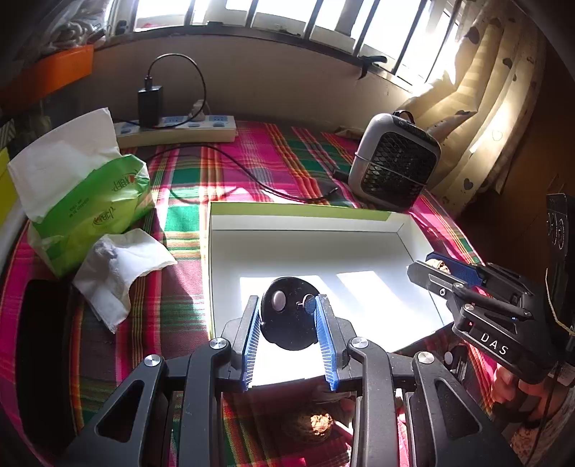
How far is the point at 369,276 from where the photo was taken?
21.4 centimetres

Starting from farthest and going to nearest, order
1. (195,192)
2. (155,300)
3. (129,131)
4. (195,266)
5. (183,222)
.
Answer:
(129,131) > (195,192) > (183,222) > (195,266) > (155,300)

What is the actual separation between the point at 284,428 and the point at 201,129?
1.257ft

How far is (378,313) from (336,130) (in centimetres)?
49.2

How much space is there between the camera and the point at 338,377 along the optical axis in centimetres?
6.4

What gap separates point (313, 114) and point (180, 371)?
1.902 feet

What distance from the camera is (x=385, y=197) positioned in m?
0.29

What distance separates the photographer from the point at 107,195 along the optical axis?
0.498 feet

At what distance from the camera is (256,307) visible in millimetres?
106

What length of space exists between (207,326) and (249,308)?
0.07 metres

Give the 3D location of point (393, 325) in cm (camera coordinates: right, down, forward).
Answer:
(10.2, 7.7, 18.3)

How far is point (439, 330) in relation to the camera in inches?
5.93

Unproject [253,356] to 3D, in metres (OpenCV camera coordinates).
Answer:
(-0.014, 0.046, 0.081)

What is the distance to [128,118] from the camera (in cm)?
34.4

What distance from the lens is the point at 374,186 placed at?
11.09 inches

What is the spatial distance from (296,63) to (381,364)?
558 millimetres

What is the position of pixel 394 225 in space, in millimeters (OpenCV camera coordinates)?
(139, -24, 262)

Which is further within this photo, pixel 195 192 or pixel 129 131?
pixel 129 131

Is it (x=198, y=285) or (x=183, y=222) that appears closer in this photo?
(x=198, y=285)

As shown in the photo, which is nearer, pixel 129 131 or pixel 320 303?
pixel 320 303

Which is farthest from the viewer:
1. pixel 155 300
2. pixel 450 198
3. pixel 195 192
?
pixel 450 198

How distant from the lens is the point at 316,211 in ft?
0.70

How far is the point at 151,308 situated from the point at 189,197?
0.13m
